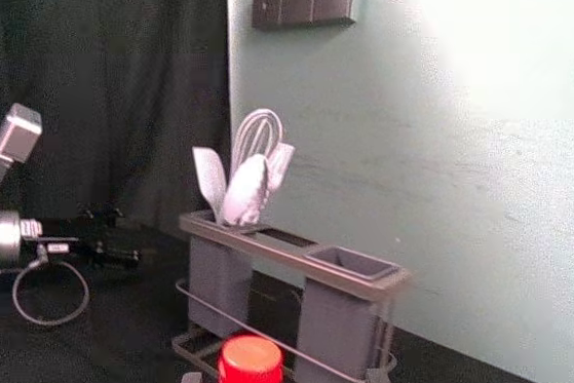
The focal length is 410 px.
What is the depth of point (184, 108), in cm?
101.0
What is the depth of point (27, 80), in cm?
78.7
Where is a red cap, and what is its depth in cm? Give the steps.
Pixel: (251, 372)
Edges: (220, 374), (282, 371)
Size in pixels = sqrt((282 - 220)^2 + (374 - 371)^2) = 62 px
True size ≈ 3.0 cm
Distance from the camera = focal length * true size / size in pixels = 410 * 3.0 / 62 = 19.8 cm
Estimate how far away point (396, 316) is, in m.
0.888
